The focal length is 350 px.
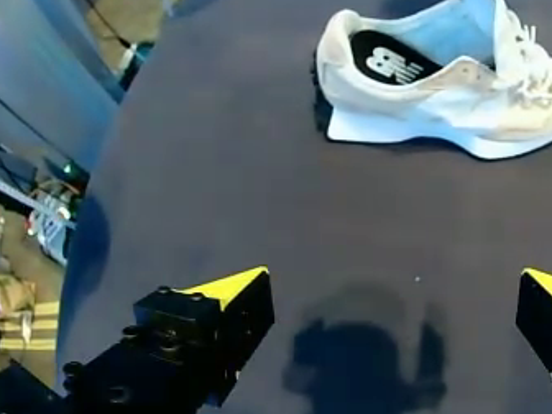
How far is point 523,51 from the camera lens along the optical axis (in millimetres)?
211

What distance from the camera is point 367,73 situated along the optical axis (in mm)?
261

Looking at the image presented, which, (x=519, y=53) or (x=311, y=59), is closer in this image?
(x=519, y=53)

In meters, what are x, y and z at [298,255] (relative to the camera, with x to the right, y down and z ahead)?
(0.019, 0.044, 0.317)

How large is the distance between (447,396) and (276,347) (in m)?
0.156

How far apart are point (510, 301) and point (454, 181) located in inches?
5.08

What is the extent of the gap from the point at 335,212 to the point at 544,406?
0.281 metres

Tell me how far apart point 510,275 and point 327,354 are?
7.10 inches

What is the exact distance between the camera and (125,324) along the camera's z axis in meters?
0.344

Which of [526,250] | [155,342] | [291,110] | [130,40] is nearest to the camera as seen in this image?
[155,342]

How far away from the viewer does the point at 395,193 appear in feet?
1.015

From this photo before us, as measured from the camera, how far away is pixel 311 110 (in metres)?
0.356

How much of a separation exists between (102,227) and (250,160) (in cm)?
20.5

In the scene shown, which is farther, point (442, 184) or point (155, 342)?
point (442, 184)

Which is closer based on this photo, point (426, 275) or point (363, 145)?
point (426, 275)

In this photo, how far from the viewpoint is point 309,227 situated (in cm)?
32.2

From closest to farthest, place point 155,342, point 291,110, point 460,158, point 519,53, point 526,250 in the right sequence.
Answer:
point 155,342 → point 519,53 → point 526,250 → point 460,158 → point 291,110

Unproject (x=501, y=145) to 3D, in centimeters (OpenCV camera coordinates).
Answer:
(21.2, -5.5, 27.3)

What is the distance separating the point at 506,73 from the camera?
210 mm

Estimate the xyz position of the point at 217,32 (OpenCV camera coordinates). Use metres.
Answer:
(-0.094, -0.229, 0.430)

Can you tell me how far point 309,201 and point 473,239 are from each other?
0.158m

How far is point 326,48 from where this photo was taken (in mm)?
255

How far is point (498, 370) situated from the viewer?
23.9 cm
